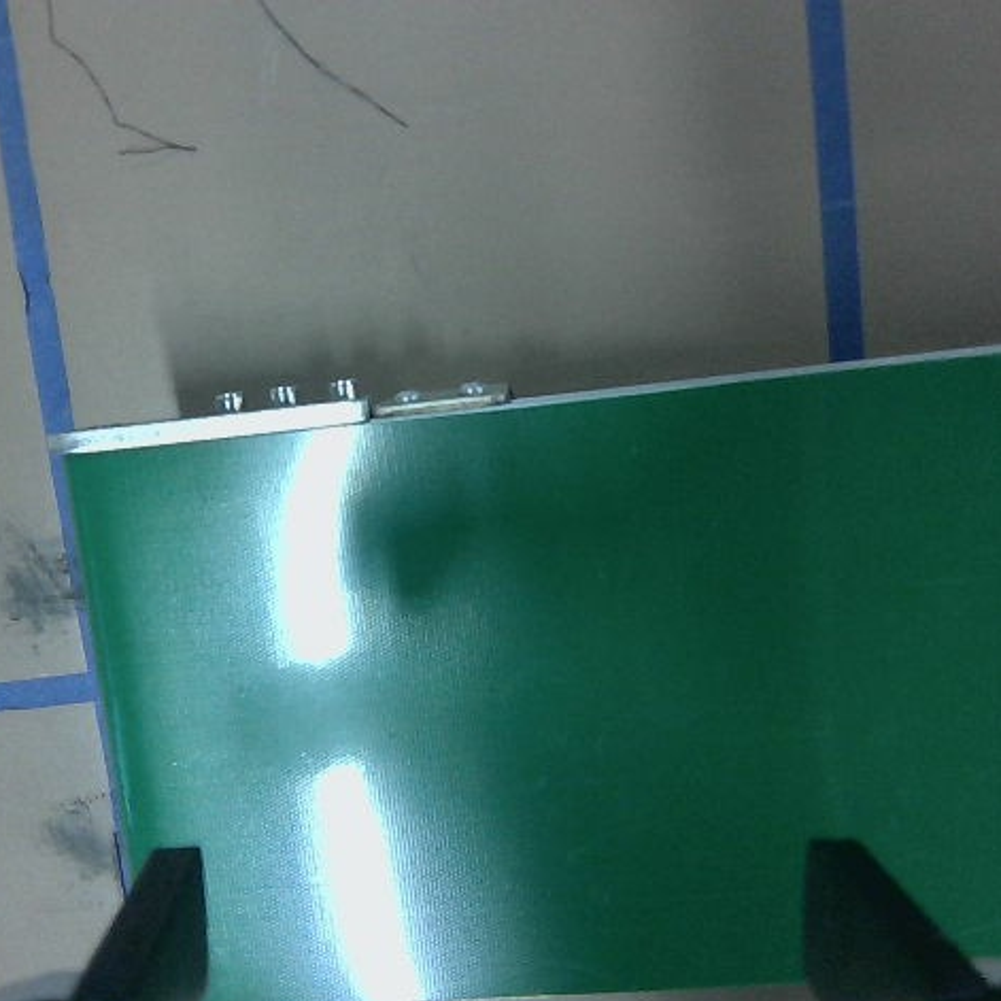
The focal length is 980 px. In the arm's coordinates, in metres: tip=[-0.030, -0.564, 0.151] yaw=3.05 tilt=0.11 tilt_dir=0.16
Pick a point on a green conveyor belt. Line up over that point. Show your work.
Green conveyor belt: pixel (691, 679)
Going straight down, the gripper lands at: (505, 701)
Gap right in the picture ≈ 0.046 m
Gap up in the picture ≈ 0.006 m
Picture right, in the arm's axes = (cos(yaw), sin(yaw)) = (cos(3.05), sin(3.05)) = (-0.996, 0.091)
Picture up, in the arm's axes = (-sin(yaw), cos(yaw)) = (-0.091, -0.996)
Move = gap right * picture right + gap up * picture up = 0.046 * (-0.996, 0.091) + 0.006 * (-0.091, -0.996) = (-0.046, -0.002) m
New position = tip + move = (-0.030, -0.564) + (-0.046, -0.002) = (-0.076, -0.566) m
Length of the move = sqrt((-0.046)^2 + (-0.002)^2) = 0.046 m
Lined up before moving (within 0.02 m)? 0.046 >= 0.02, so no
